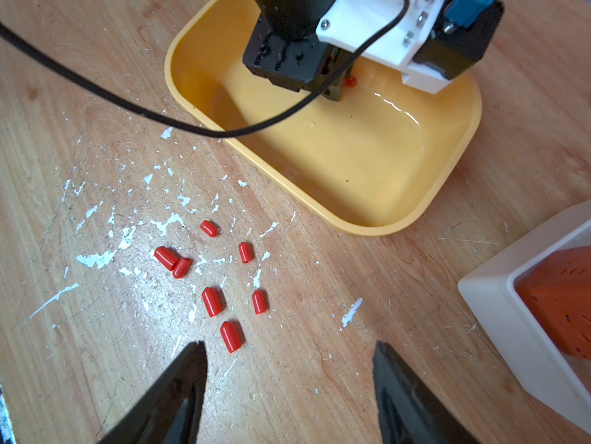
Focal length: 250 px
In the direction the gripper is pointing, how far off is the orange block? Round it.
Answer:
6 cm
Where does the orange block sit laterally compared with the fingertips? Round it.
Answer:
Right 19 cm
